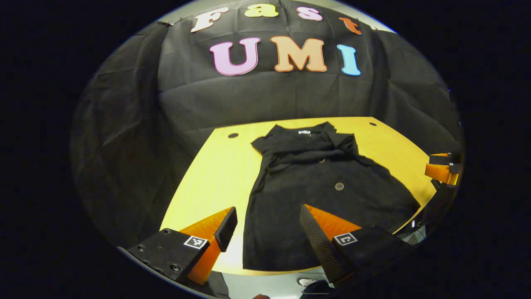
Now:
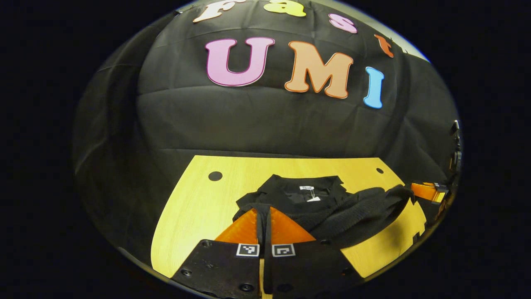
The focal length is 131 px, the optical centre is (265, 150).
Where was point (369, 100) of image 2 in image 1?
[347, 70]
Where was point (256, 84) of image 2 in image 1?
[254, 71]
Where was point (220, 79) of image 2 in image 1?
[227, 71]
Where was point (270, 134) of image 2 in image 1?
[272, 105]
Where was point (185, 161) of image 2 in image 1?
[206, 139]
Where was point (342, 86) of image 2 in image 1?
[319, 62]
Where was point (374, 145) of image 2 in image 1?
[365, 106]
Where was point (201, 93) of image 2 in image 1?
[213, 83]
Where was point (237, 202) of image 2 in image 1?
[251, 143]
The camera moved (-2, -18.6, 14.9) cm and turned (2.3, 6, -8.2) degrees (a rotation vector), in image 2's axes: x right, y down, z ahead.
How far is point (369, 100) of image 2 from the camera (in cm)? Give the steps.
Match in image 1: (347, 70)
Lens distortion: too large to triangulate
Depth by eye ≈ 49.9 cm
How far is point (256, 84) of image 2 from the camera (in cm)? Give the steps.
Match in image 1: (254, 71)
Lens distortion: too large to triangulate
Depth by eye ≈ 47.4 cm
